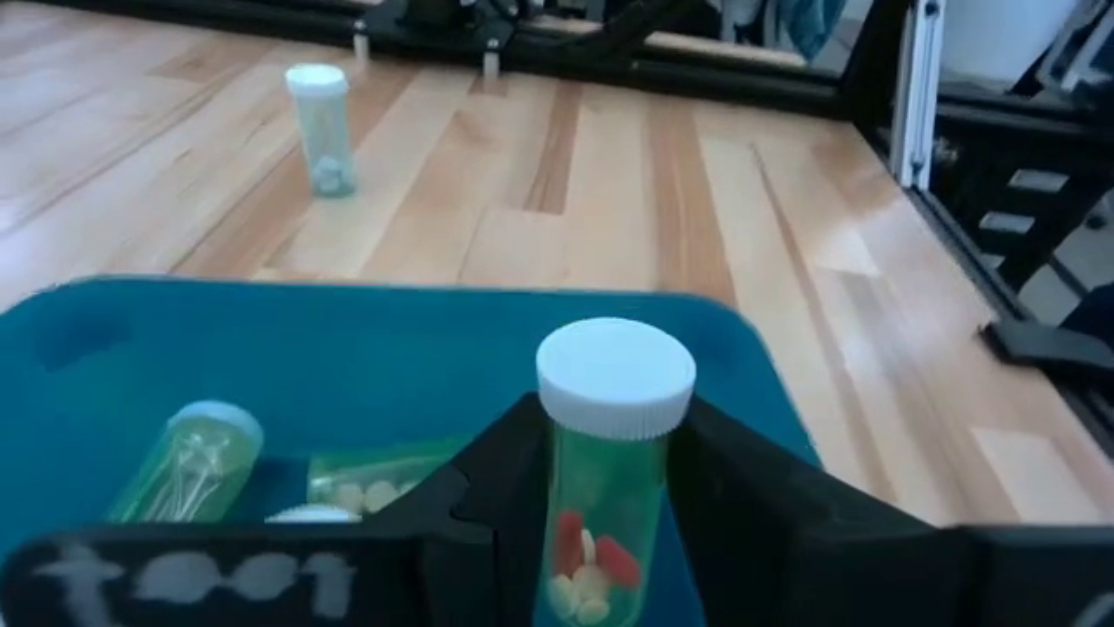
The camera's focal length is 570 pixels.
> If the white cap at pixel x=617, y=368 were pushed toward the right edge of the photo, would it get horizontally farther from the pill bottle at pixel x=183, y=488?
yes
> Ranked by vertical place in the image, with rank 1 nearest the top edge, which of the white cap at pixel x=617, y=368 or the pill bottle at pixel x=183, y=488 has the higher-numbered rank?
the pill bottle
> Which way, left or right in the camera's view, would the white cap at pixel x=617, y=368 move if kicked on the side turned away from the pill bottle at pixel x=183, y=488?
left
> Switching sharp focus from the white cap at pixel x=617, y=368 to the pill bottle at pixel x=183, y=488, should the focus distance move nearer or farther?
farther
